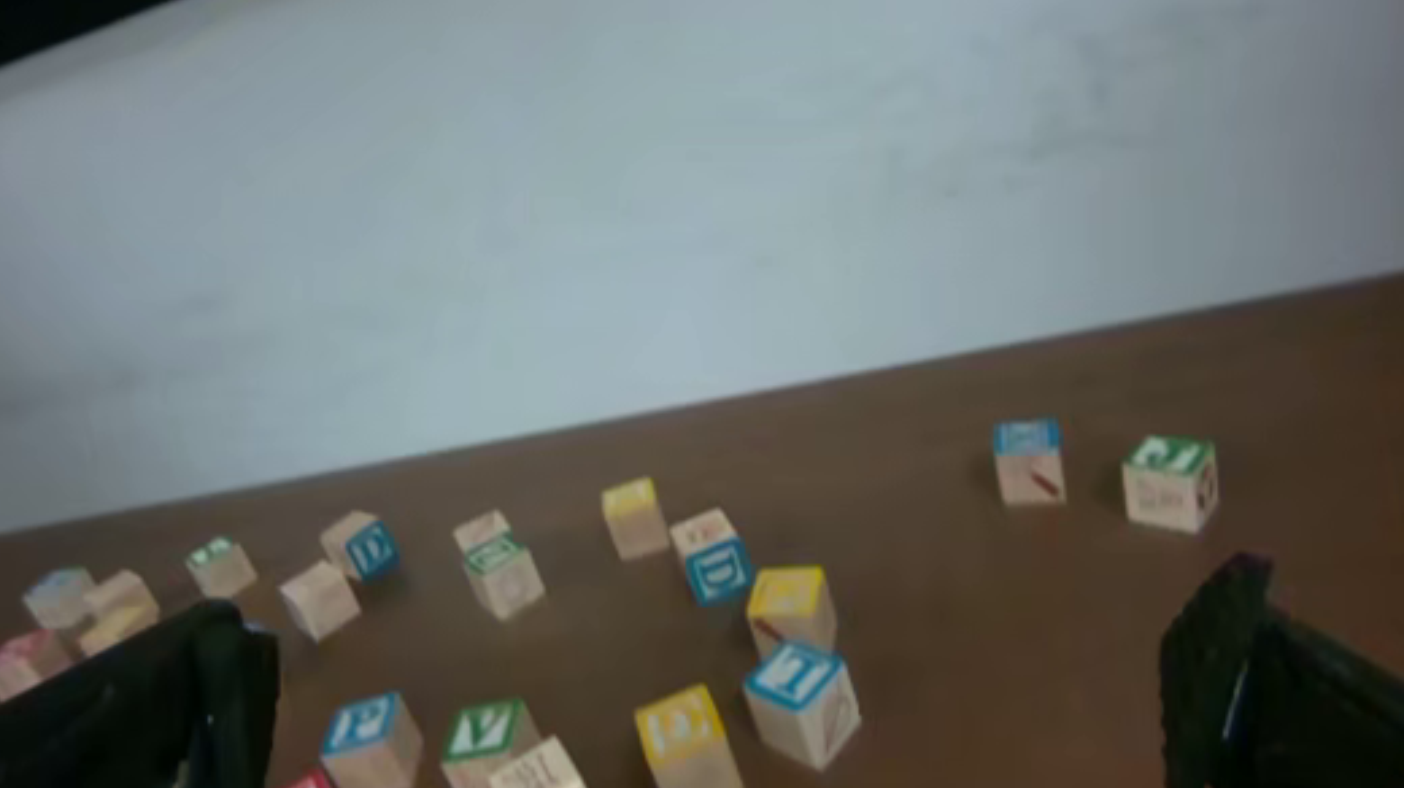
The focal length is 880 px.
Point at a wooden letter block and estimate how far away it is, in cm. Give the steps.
Position in the image: (681, 732)
Endpoints: (652, 768), (725, 739)
Size in the image = √((725 − 652)² + (768 − 739)²) = 79 px
Physical size ≈ 2.9 cm
Depth = focal length × physical size ÷ size in the image = 880 × 2.9 ÷ 79 = 32.3 cm
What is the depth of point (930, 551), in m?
0.442
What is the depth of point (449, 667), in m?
0.468
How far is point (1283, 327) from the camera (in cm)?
54.3
